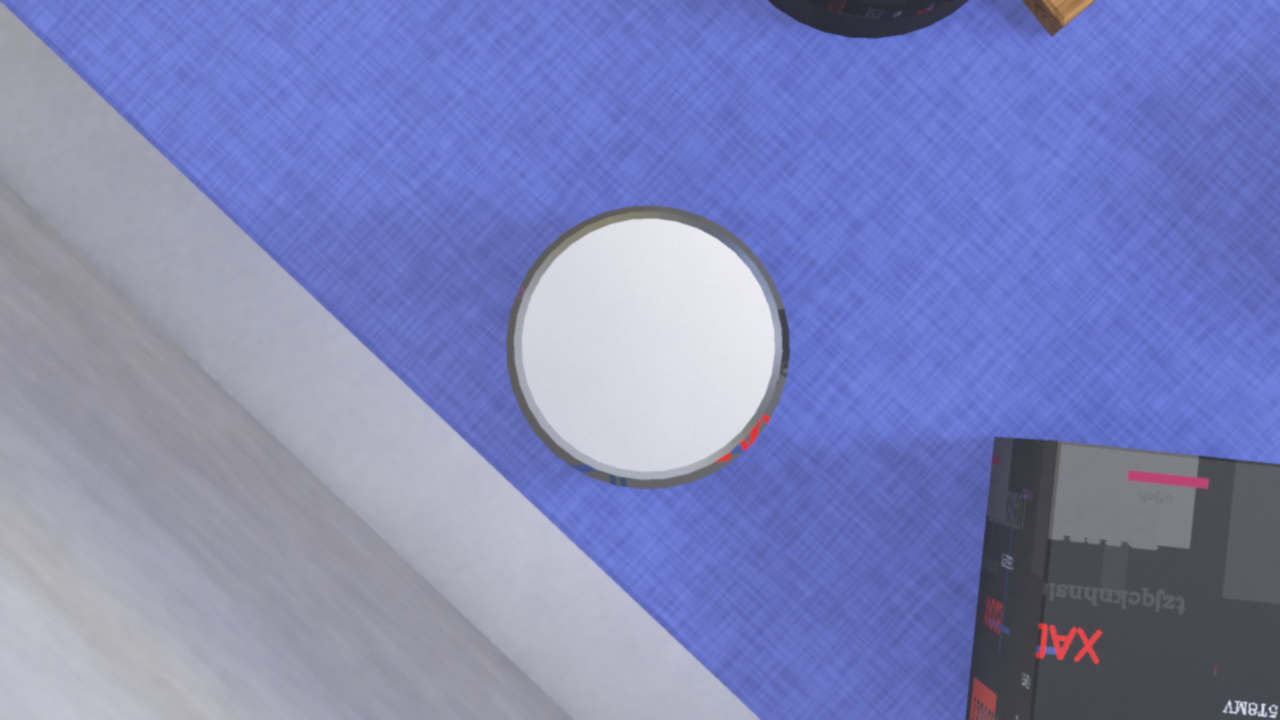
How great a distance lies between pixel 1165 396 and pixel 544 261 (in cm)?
20.7

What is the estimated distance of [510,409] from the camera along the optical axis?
2.519ft

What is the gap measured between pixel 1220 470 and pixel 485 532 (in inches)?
35.26

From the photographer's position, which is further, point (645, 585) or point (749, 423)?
point (645, 585)

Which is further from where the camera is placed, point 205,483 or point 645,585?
point 205,483

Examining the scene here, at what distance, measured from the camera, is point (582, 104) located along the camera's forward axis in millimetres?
770

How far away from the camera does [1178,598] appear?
25.49 inches

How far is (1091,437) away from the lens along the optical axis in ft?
2.52

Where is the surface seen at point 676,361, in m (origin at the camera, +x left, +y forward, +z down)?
(-0.009, 0.658, 0.000)

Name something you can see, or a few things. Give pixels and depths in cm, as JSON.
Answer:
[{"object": "jar", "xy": [648, 347], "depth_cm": 65.9}]

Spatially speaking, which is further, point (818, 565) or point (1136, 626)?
point (818, 565)

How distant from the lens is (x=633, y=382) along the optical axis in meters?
0.66

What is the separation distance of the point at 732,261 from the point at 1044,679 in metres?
0.13

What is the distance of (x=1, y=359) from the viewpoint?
1.02 metres

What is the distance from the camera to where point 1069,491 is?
648 millimetres

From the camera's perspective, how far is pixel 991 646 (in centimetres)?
72.7

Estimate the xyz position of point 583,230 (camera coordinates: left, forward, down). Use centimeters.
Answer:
(1.4, 66.1, -3.2)

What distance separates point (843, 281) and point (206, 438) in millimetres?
582
